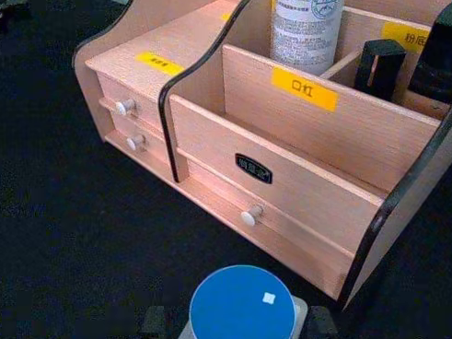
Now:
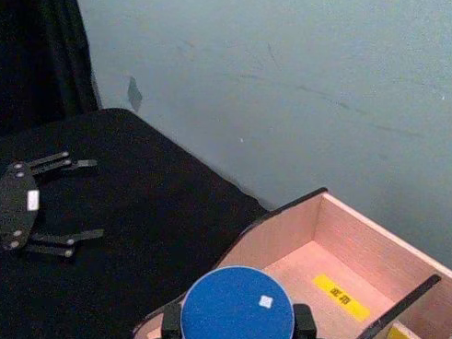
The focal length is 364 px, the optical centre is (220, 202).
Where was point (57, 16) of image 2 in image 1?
out of view
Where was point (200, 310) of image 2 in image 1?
moved
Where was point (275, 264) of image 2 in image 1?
[188, 14]
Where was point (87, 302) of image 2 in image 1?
[33, 104]
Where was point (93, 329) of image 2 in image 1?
[43, 117]
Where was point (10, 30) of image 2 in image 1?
out of view
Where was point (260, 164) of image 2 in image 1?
out of view
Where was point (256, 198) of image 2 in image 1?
hidden
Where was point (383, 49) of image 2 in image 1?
out of view
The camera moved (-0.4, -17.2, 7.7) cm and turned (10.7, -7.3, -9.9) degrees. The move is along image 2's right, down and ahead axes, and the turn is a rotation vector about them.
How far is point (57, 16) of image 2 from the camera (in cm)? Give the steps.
Same point in image 1: out of view, so can't triangulate
Estimated depth ≈ 77.8 cm
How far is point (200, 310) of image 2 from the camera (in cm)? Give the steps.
Same point in image 1: it moved, so can't triangulate
Estimated depth ≈ 15.1 cm
